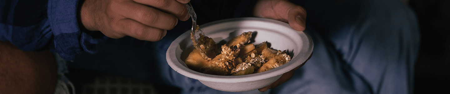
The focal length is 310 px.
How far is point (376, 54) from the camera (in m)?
0.470
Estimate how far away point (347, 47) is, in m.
0.494
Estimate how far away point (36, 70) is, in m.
0.403
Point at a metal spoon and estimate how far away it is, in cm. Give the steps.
Position in the image: (195, 30)
Opposite edges: (188, 2), (204, 59)
Span in the image = sqrt((204 - 188)**2 + (59 - 2)**2) = 59 px
True span ~ 6.3 cm
Depth = focal length * true span / span in the image = 310 * 6.3 / 59 = 33.1 cm
